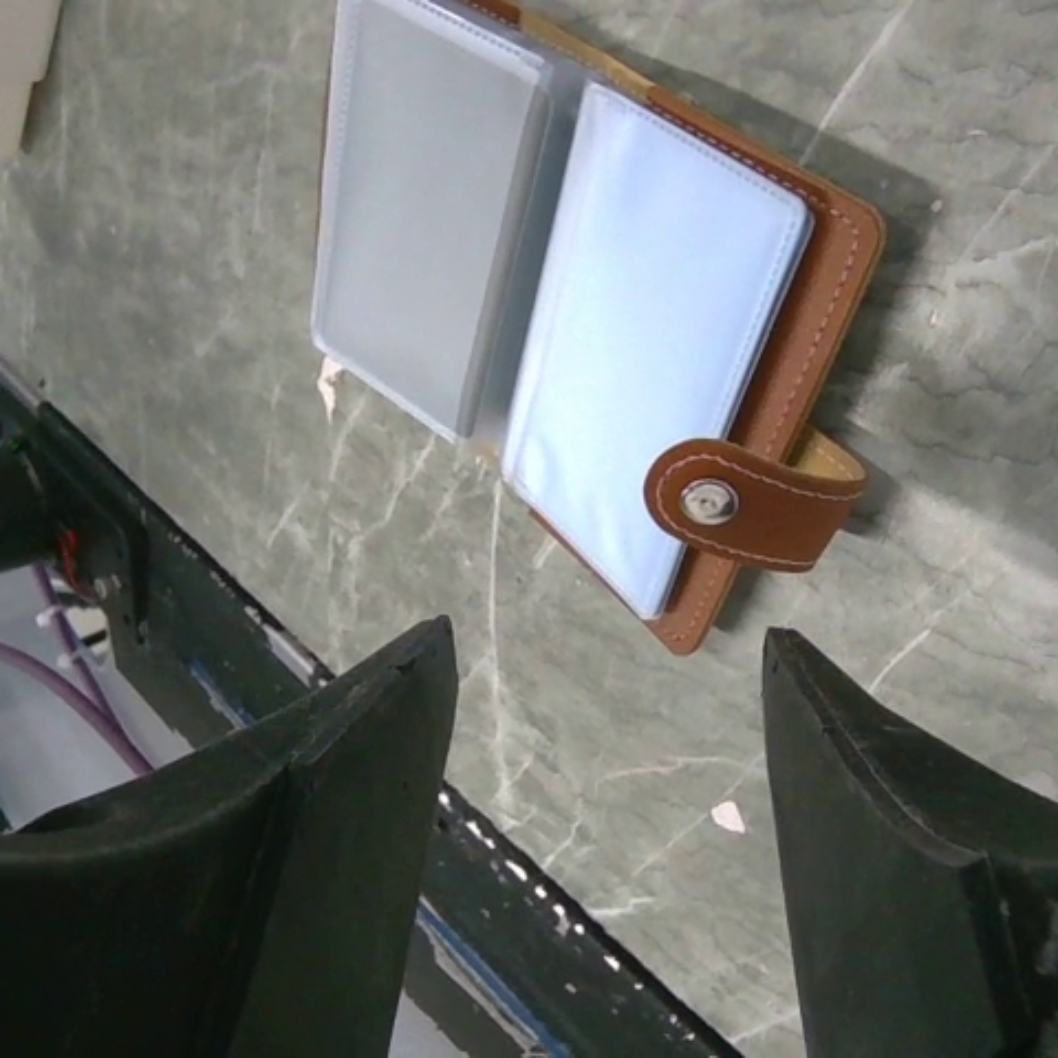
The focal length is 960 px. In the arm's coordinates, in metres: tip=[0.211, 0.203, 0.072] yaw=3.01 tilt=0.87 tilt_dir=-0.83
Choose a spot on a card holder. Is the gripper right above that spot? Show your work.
Card holder: at (633, 375)
Where the gripper would land: (750, 571)
Error right in the picture ≈ -0.036 m
Error up in the picture ≈ 0.030 m
Picture right, in the arm's axes = (cos(yaw), sin(yaw)) = (cos(3.01), sin(3.01)) = (-0.991, 0.131)
Picture up, in the arm's axes = (-sin(yaw), cos(yaw)) = (-0.131, -0.991)
Move = error right × picture right + error up × picture up = -0.036 × (-0.991, 0.131) + 0.030 × (-0.131, -0.991) = (0.032, -0.034) m
Goal = tip + move = (0.211, 0.203) + (0.032, -0.034) = (0.243, 0.169) m
Distance to move = √(0.032² + (-0.034)²) = 0.047 m
Lined up (within 0.02 m)? 0.047 ≥ 0.02, so no
